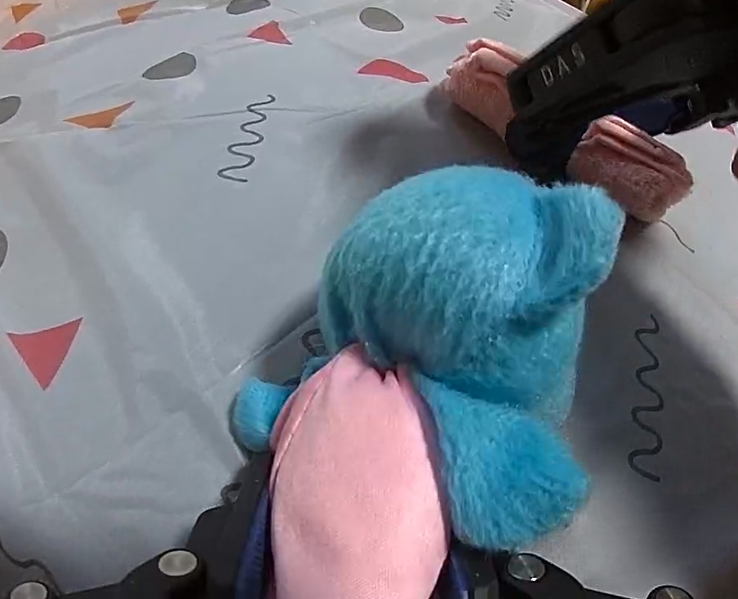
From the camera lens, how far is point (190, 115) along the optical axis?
219 mm

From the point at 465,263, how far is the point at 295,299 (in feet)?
0.28

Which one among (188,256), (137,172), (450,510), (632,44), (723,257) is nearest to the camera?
(450,510)

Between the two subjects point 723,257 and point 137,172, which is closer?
point 137,172

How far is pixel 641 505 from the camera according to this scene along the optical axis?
13.0 centimetres

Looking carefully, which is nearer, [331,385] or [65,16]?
[331,385]

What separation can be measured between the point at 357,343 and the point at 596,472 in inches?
3.57

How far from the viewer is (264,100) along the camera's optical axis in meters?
0.23

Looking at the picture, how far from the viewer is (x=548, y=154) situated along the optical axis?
19.5 cm

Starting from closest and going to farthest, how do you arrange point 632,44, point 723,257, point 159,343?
point 632,44, point 159,343, point 723,257

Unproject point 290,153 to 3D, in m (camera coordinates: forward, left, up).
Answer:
(0.208, 0.033, 0.064)

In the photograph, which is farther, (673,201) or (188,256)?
(673,201)

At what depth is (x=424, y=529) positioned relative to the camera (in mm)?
78

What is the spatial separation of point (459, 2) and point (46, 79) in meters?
0.33

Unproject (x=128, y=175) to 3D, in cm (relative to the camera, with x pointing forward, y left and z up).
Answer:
(18.9, 10.0, 5.4)

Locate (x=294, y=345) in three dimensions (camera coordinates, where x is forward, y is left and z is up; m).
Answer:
(0.150, 0.023, -0.014)

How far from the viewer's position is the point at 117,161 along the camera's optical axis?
19.4 cm

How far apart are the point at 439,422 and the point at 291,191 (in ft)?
0.43

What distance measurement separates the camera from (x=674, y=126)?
189mm

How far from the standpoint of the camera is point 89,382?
0.430ft

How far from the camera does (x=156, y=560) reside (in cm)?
7.0

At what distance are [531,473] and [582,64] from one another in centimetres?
12.1

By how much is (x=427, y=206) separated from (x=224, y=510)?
71 mm
